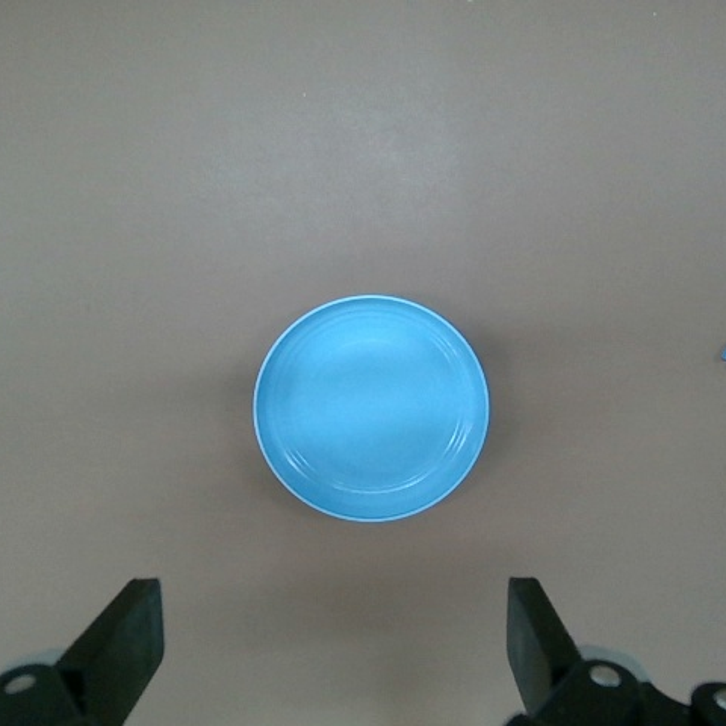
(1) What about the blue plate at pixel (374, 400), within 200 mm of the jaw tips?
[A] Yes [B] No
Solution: B
